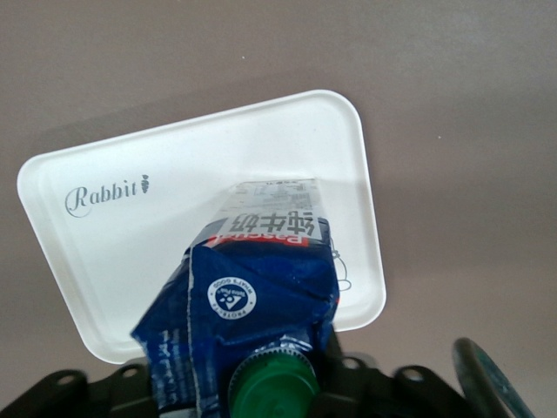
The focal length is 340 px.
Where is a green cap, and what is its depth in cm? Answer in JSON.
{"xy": [273, 385], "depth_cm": 10.4}
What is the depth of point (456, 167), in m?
0.29
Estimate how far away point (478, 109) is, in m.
0.27
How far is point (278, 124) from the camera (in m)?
0.28
